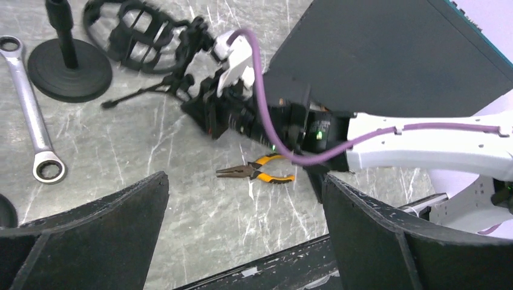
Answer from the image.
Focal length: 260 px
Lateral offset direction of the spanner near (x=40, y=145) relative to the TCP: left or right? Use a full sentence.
With respect to the fingers, the spanner near (x=40, y=145) is located on the left.
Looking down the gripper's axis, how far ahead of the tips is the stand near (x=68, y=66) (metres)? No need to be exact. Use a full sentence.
Only counting the approach direction, the stand near (x=68, y=66) is forward of the fingertip plane by 0.26 metres.
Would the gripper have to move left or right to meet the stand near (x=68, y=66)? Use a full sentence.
The side of the gripper that the stand near (x=68, y=66) is on is the left.
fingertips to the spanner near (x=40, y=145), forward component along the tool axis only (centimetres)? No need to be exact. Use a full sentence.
The fingertips would draw level with the spanner near (x=40, y=145) after a forward move of 14 centimetres.
